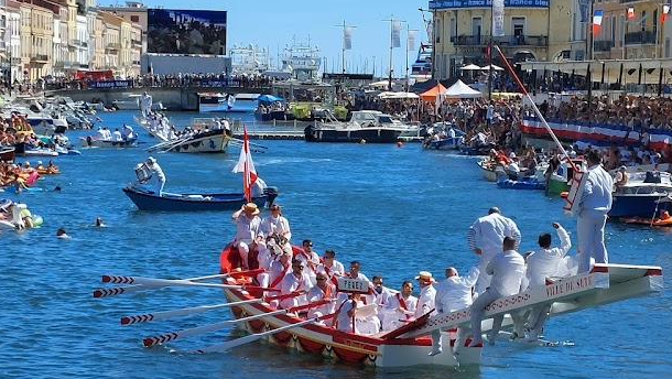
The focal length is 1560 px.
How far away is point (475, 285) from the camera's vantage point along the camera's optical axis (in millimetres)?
24558

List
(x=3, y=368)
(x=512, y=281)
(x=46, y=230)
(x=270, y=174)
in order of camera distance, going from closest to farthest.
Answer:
(x=512, y=281) → (x=3, y=368) → (x=46, y=230) → (x=270, y=174)

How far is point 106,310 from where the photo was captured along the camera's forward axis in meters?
32.8

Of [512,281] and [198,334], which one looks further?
[198,334]

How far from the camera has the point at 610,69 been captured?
75.0m

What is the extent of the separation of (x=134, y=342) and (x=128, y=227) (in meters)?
19.9

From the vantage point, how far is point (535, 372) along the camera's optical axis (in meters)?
26.4

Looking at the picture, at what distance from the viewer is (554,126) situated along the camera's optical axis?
7262cm

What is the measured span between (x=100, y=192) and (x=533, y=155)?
62.5 feet

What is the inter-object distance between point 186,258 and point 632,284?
68.6 ft

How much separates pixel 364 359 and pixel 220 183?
42712 mm

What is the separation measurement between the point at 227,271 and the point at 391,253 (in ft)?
40.8

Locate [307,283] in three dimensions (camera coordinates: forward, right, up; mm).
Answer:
(27871, -500, -1678)

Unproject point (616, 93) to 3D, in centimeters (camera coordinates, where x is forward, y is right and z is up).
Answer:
(7650, 1382, 475)

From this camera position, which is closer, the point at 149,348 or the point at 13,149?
the point at 149,348

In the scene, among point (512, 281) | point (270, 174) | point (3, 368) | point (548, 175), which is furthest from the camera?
point (270, 174)

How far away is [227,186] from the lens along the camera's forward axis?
66.4 meters

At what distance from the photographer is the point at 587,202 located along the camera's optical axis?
72.3 feet

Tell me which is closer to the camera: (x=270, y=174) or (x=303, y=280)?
(x=303, y=280)

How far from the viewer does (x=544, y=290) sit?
22319mm

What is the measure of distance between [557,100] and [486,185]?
465 inches

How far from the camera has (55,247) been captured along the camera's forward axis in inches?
1679

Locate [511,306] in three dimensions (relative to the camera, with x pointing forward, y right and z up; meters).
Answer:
(22.71, 2.56, -1.71)
